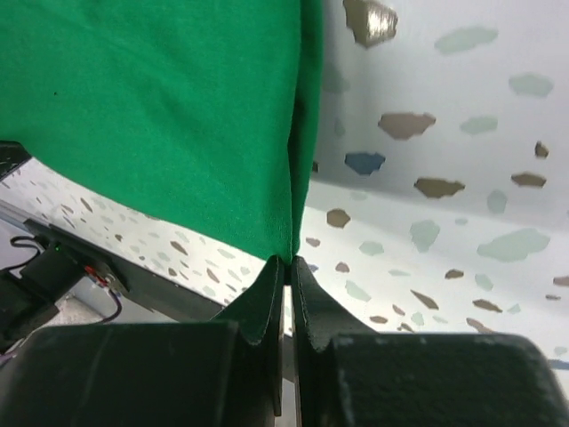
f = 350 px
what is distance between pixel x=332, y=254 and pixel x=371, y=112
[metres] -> 0.098 metres.
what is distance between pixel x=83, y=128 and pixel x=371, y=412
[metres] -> 0.216 metres.
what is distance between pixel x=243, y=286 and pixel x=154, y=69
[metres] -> 0.201 metres.
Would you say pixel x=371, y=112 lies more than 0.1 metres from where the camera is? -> Yes.
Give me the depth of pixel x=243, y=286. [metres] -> 0.309 metres.
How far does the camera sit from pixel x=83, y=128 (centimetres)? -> 19.4 centimetres.
